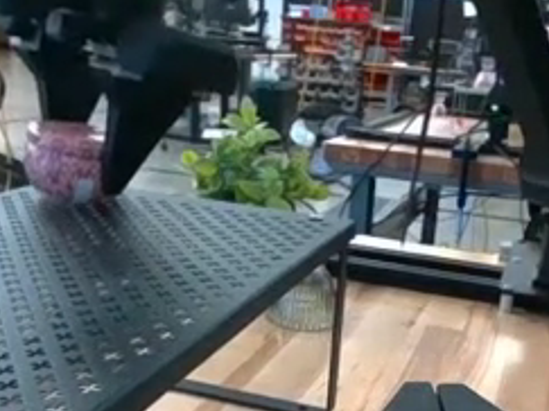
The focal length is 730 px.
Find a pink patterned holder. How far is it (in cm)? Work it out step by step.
Pixel: (64, 143)
Edges: (64, 123), (64, 199)
Size in pixels = 199 − 123 = 76 px
Physical size ≈ 4.5 cm
Depth = focal length × physical size ÷ size in pixels = 730 × 4.5 ÷ 76 = 43.2 cm
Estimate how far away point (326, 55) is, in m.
3.925
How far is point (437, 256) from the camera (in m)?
0.836
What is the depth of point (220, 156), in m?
0.694
